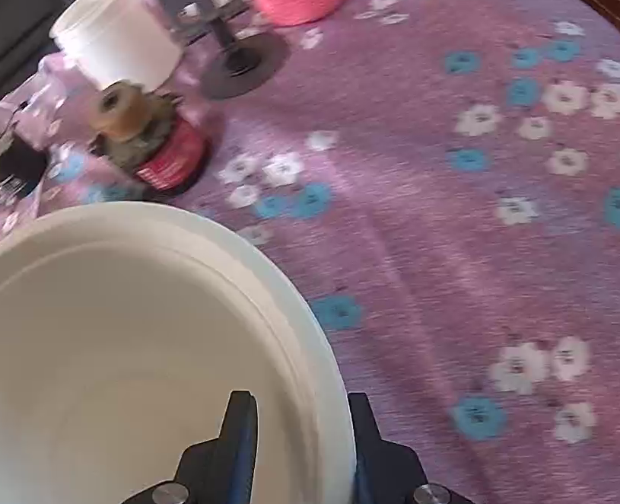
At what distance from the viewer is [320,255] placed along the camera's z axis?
0.26 m

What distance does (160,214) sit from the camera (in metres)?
0.13

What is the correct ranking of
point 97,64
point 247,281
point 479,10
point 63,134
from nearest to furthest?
point 247,281 < point 479,10 < point 97,64 < point 63,134

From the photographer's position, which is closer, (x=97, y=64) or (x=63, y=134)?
(x=97, y=64)

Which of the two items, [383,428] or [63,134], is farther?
[63,134]

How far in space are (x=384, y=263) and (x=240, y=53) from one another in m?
0.25

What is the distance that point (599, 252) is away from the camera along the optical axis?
196 mm

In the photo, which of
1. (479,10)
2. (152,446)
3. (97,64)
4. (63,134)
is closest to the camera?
(152,446)

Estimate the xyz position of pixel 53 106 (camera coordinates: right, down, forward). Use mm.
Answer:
(-313, -184, 495)

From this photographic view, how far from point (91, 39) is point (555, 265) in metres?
0.39

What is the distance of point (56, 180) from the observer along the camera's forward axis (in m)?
0.41

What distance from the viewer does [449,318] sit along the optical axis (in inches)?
8.34

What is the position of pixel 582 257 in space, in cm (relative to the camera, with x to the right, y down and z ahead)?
(13.2, 0.1, 19.8)

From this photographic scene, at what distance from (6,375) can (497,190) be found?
24.0cm

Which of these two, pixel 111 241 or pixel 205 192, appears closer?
pixel 111 241

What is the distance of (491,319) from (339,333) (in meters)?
0.07

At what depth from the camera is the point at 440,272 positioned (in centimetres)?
22.4

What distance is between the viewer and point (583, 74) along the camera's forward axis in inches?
9.07

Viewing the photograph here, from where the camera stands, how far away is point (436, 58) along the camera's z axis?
290 mm

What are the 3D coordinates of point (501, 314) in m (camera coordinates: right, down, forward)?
(0.089, 0.028, 0.203)

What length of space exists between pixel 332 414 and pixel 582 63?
261 mm

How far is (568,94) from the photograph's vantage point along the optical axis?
9.25 inches

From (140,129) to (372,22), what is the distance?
0.20m
